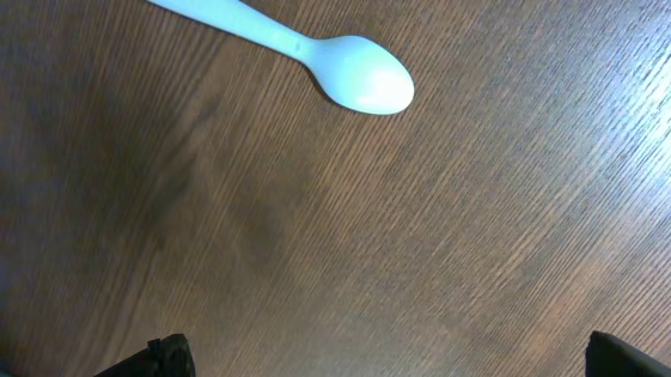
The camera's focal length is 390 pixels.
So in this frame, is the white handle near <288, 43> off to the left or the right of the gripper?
left

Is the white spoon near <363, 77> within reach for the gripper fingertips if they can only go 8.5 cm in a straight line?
no

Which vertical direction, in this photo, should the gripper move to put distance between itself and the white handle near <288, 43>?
down

